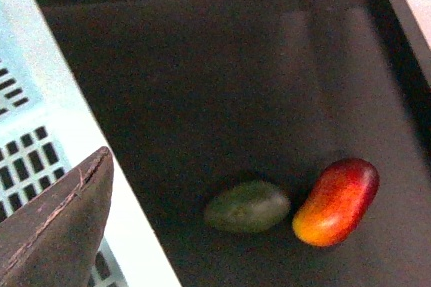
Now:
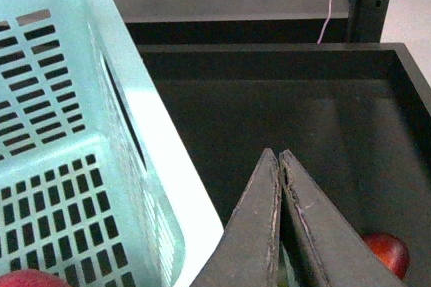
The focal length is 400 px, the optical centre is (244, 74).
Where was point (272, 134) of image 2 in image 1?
[243, 57]
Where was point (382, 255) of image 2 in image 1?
[355, 181]
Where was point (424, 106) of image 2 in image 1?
[398, 19]
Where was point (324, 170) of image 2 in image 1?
[297, 92]
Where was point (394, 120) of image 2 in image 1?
[366, 31]
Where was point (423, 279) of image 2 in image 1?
[392, 194]
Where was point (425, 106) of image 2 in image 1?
[399, 19]
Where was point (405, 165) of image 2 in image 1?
[377, 80]
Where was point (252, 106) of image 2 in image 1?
[219, 25]
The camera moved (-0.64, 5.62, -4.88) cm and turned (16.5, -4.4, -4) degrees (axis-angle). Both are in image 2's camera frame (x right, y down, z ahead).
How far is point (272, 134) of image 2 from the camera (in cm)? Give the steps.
Match in image 1: (243, 57)
Lens distortion: small
With the camera's turn undone = (243, 57) rotated by (-16.5, 4.4, 4) degrees = (271, 175)
Disparity in y = 175 - 134 = 41 px
Pixels from centre = 175 - 74 = 101 px
Depth = (focal length * move down - pixels from centre * move ahead) / disparity = (400 * 5.62 - 101 * (-4.88)) / 41 = (2248 - (-492.88)) / 41 = 2740.88 / 41 = 66.9 cm
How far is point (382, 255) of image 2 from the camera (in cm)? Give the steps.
Match in image 1: (355, 181)
Lens distortion: small
With the camera's turn undone = (355, 181) rotated by (-16.5, 4.4, 4) degrees = (393, 334)
Disparity in y = 334 - 255 = 79 px
Pixels from centre = 334 - 74 = 260 px
Depth = (focal length * move down - pixels from centre * move ahead) / disparity = (400 * 5.62 - 260 * (-4.88)) / 79 = (2248 - (-1268.8)) / 79 = 3516.8 / 79 = 44.5 cm
